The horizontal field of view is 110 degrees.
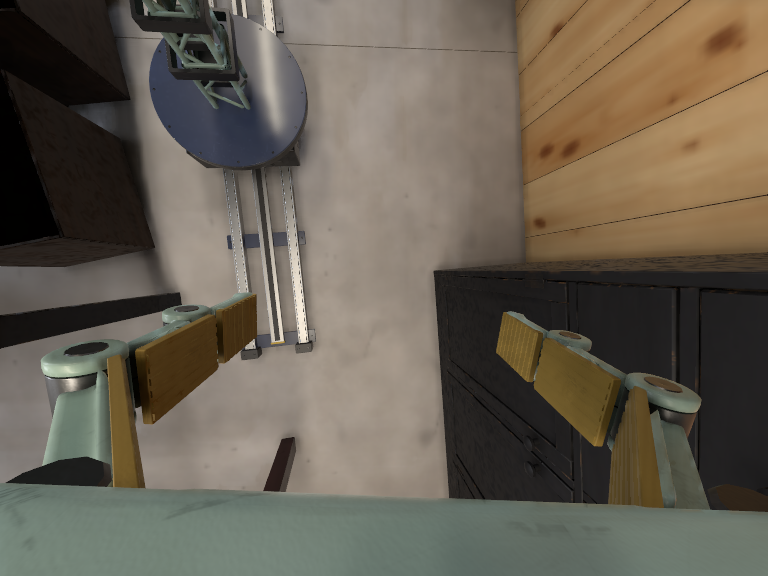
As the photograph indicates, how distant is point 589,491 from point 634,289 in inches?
16.28

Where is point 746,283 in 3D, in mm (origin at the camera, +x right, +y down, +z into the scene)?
(401, -5, 300)

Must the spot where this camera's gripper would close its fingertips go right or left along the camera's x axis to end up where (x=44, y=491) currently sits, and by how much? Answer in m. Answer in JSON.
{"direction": "left", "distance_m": 0.030}

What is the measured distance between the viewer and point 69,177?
2.702 ft

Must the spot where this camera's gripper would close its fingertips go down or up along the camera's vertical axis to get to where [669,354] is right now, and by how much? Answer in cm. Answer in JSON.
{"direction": "down", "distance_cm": 6.6}

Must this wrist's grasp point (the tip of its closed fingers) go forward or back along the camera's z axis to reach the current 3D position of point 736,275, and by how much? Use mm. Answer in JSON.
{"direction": "forward", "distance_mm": 109}

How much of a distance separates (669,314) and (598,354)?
139 millimetres

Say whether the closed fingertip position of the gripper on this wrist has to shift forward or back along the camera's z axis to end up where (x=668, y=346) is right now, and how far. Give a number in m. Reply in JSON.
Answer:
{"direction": "forward", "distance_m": 0.179}

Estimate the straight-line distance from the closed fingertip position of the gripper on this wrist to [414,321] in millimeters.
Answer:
1148

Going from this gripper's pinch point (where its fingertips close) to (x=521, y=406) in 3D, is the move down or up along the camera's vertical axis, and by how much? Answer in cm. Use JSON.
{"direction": "down", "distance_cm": 29.5}

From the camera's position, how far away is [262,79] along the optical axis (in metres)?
0.920

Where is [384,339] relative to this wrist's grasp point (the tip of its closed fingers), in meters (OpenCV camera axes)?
(0.005, 0.223, 1.112)

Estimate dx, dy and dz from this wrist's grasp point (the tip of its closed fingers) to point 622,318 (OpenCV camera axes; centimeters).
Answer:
(38.6, 2.3, 23.8)

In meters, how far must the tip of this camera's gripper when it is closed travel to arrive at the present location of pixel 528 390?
0.670

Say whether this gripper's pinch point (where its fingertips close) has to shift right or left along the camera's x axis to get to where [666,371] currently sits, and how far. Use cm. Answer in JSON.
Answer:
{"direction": "right", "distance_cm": 40.0}

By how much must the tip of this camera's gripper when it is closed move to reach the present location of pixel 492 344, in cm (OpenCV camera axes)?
(34.4, 15.2, 65.6)

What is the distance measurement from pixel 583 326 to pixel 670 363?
0.139 metres

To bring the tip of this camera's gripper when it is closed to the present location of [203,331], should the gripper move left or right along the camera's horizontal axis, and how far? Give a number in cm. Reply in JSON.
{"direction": "left", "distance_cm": 8.7}

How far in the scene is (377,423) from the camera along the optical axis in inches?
52.48

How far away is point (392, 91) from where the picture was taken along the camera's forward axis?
124.1 centimetres
